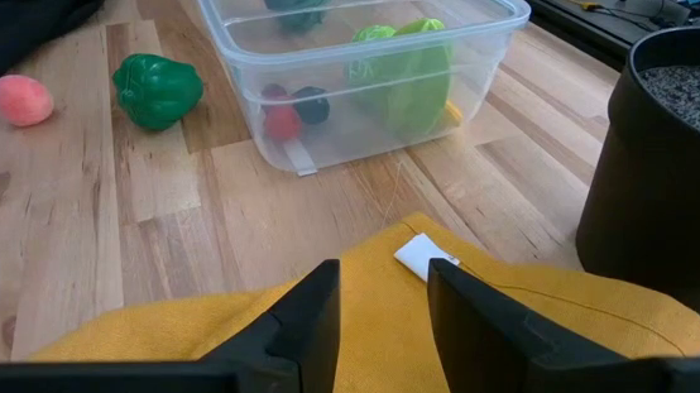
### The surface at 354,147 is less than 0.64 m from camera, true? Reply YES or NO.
YES

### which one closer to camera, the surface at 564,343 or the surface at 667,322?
The surface at 564,343

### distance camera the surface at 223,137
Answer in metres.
Roughly 0.278 m

